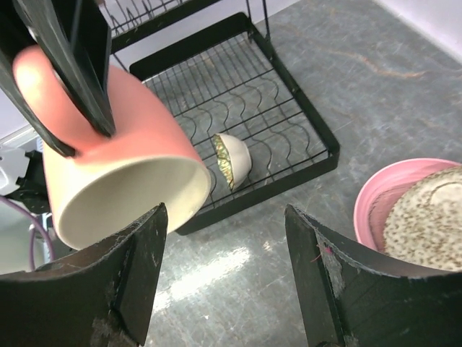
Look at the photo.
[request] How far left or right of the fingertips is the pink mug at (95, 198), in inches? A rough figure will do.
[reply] 3 in to the left
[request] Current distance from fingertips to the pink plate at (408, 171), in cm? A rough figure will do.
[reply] 37 cm
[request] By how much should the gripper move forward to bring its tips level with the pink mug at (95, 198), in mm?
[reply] 12 mm
